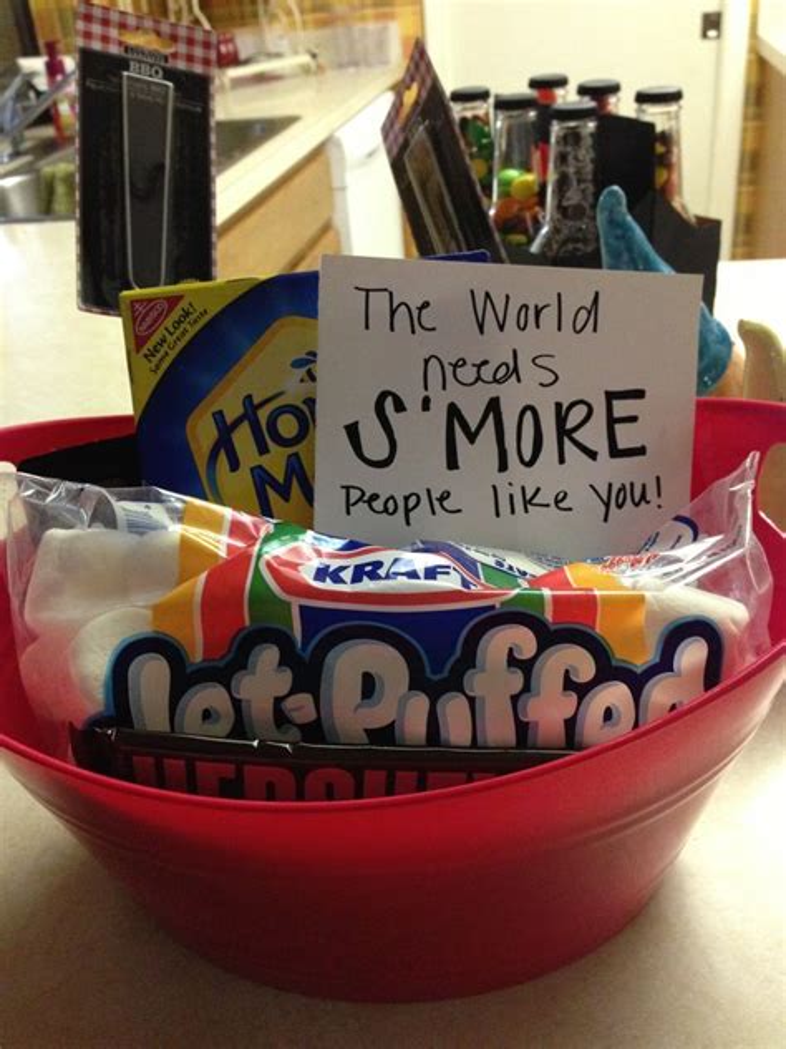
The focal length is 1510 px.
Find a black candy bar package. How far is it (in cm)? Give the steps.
Pixel: (286, 764)
Edge pixels: (77, 759), (564, 754)
Size in the image = √((564 - 77)² + (759 - 754)²) = 487 px
Physical size ≈ 17.6 cm
Depth = focal length × physical size / size in the image = 1510 × 17.6 / 487 = 54.6 cm
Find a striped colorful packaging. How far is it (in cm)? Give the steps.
Pixel: (410, 643)
Edge pixels: (131, 638), (728, 653)
Size in the image = √((728 - 131)² + (653 - 638)²) = 597 px
Physical size ≈ 21.8 cm
Depth = focal length × physical size / size in the image = 1510 × 21.8 / 597 = 55.1 cm
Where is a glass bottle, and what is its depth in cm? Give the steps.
Pixel: (571, 188)
Edge pixels: (566, 264), (576, 102)
Size in the image = √((576 - 566)² + (264 - 102)²) = 162 px
Physical size ≈ 10.5 cm
Depth = focal length × physical size / size in the image = 1510 × 10.5 / 162 = 97.9 cm
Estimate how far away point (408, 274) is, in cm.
63.2
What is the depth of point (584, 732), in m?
0.55
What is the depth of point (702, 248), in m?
0.93
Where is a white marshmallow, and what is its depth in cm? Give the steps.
Pixel: (78, 576)
Edge pixels: (25, 618), (131, 535)
Size in the image = √((131 - 25)² + (618 - 535)²) = 135 px
Physical size ≈ 5.1 cm
Depth = focal length × physical size / size in the image = 1510 × 5.1 / 135 = 57.0 cm
